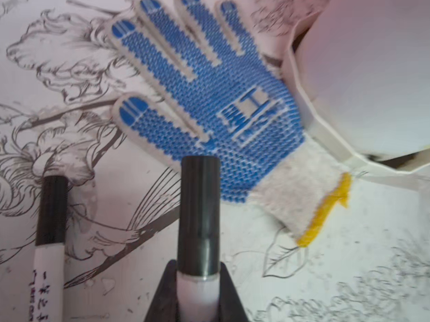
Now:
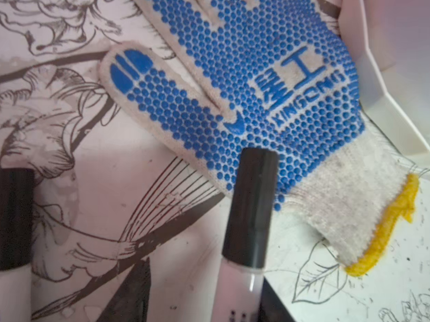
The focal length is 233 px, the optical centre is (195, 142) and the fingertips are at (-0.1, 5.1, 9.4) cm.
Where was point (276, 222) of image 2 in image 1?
[244, 213]
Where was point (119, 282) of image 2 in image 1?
[127, 260]
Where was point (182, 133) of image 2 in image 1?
[170, 150]
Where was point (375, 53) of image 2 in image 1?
[306, 90]
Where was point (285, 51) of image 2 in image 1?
[241, 92]
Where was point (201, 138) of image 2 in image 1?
[184, 153]
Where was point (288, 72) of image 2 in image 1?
[245, 106]
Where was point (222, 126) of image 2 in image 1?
[198, 144]
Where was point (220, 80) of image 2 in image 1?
[195, 113]
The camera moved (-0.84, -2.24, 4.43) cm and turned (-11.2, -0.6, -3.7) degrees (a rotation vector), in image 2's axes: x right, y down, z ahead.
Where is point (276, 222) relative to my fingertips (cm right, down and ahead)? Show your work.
Same point in image 1: (244, 213)
Lens distortion: small
With the camera's turn undone = (244, 213) rotated by (11.2, 0.6, 3.7) degrees = (241, 169)
Disparity in y = 169 - 222 = -53 px
Pixels from centre = 169 - 142 = 27 px
Depth = (focal length × move down - pixels from centre × move ahead) / disparity = (233 × (-2.24) - 27 × 4.43) / (-53) = (-521.92 - 119.61) / (-53) = -641.53 / (-53) = 12.1 cm
Right of the camera ≈ 4.3 cm
Down from the camera ≈ 3.9 cm
From the fingertips = (right, down, depth) - fingertips = (4.3, 3.9, 12.1) - (-0.1, 5.1, 9.4) = (4.4, -1.2, 2.7) cm
Between the fingers? no
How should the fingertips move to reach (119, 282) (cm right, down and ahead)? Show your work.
Same point in image 1: (127, 260)
Lens distortion: small
With the camera's turn undone = (127, 260) rotated by (11.2, 0.6, 3.7) degrees = (129, 203)
Disparity in y = 203 - 282 = -79 px
Pixels from centre = 203 - 142 = 61 px
Depth = (focal length × move down - pixels from centre × move ahead) / disparity = (233 × (-2.24) - 61 × 4.43) / (-79) = (-521.92 - 270.23) / (-79) = -792.15 / (-79) = 10.0 cm
Right of the camera ≈ -3.2 cm
Down from the camera ≈ 5.6 cm
From the fingertips = (right, down, depth) - fingertips = (-3.2, 5.6, 10.0) - (-0.1, 5.1, 9.4) = (-3.1, 0.5, 0.6) cm
Between the fingers? maybe
